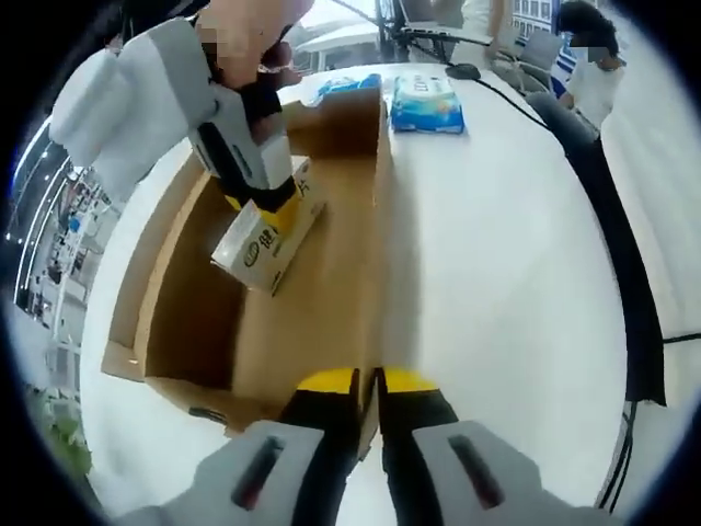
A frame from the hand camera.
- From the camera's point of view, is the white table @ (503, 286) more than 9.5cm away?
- yes
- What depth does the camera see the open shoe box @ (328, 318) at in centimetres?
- Maybe 18.3cm.
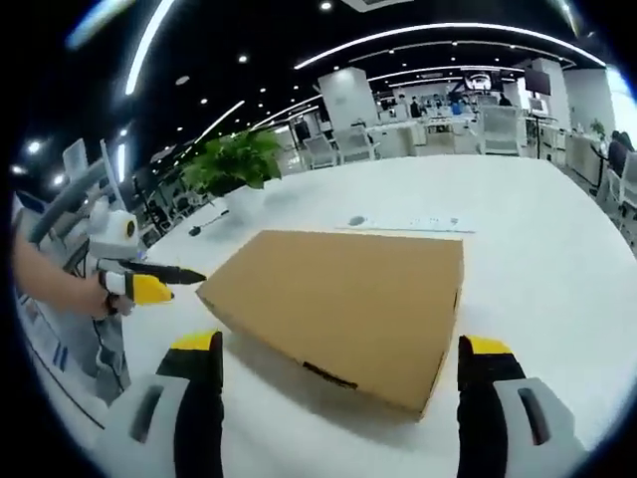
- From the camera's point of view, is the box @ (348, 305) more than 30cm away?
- no
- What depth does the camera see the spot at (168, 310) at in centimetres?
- Maybe 38.1cm.
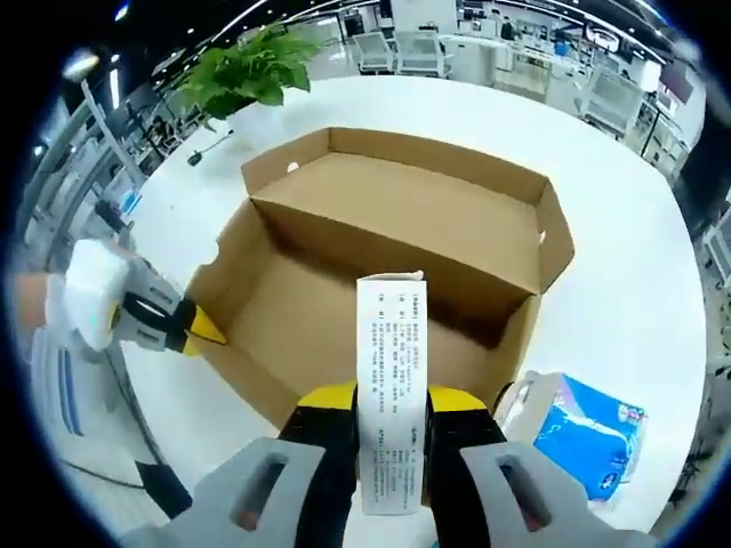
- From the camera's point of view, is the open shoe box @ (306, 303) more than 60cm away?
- no
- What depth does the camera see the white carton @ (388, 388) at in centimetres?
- Maybe 8.7cm.
